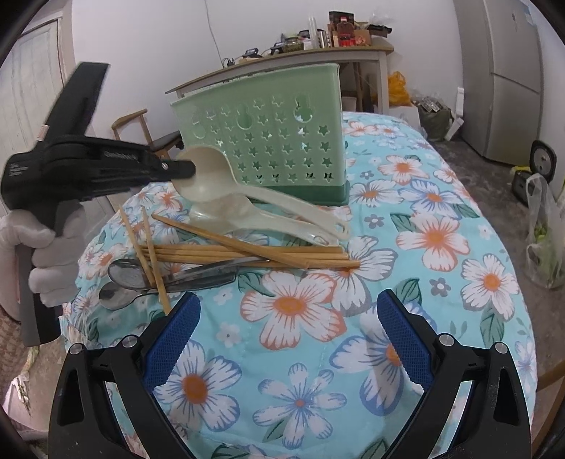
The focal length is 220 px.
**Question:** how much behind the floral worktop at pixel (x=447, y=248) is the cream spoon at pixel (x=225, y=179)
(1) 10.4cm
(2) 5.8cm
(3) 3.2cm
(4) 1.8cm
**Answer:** 2

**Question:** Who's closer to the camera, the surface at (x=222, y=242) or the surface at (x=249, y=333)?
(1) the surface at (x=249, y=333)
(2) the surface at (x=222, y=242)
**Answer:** 1

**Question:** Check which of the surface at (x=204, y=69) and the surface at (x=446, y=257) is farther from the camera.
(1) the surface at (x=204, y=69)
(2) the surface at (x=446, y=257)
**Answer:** 1

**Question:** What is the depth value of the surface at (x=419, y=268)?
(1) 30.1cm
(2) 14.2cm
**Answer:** 2

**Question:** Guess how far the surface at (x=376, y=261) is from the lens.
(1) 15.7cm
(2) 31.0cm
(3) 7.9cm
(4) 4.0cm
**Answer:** 1

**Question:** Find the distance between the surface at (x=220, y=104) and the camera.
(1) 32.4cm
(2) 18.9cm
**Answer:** 2

